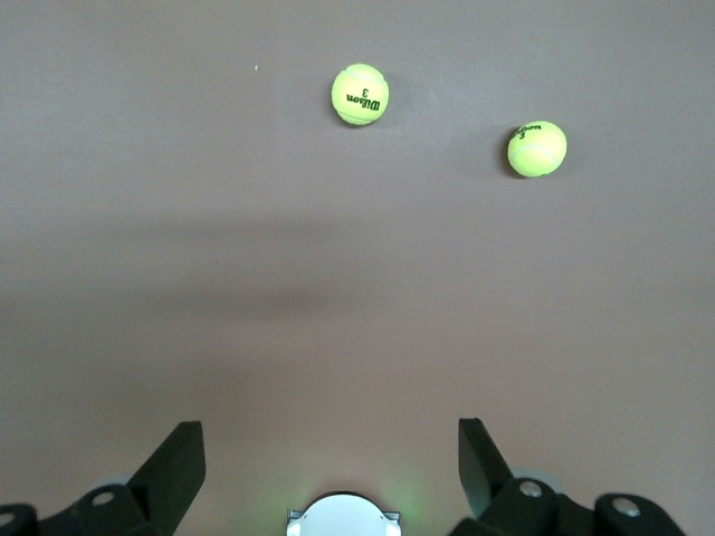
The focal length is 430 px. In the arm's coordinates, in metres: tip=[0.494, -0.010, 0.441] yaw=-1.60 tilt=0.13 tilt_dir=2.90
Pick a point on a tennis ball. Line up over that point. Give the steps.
Tennis ball: pixel (361, 92)
Spot straight below the gripper: (357, 234)
Gap right in the image ≈ 0.008 m
Gap up in the image ≈ 0.175 m
Image right, in the arm's axes = (cos(yaw), sin(yaw)) = (cos(-1.60), sin(-1.60)) = (-0.029, -1.000)
Image up, in the arm's axes = (-sin(yaw), cos(yaw)) = (1.000, -0.029)
Move = gap right × image right + gap up × image up = 0.008 × (-0.029, -1.000) + 0.175 × (1.000, -0.029) = (0.175, -0.013) m
Target = tip + move = (0.494, -0.010) + (0.175, -0.013) = (0.669, -0.023) m
Distance to move = √(0.175² + (-0.013)²) = 0.175 m
Lined up to begin with (within 0.02 m)? 0.175 ≥ 0.02, so no
